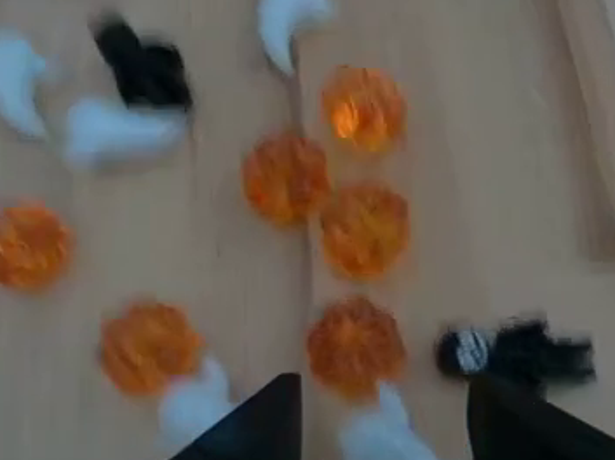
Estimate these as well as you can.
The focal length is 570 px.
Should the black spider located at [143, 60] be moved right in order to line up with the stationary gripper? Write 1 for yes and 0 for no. 1
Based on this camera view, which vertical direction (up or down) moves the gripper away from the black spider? Down
